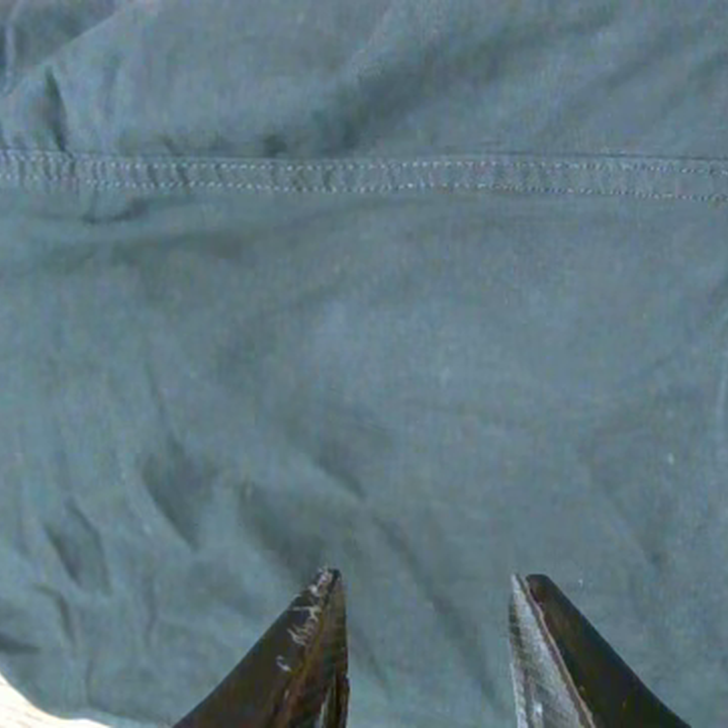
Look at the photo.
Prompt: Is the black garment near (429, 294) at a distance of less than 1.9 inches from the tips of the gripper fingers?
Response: No.

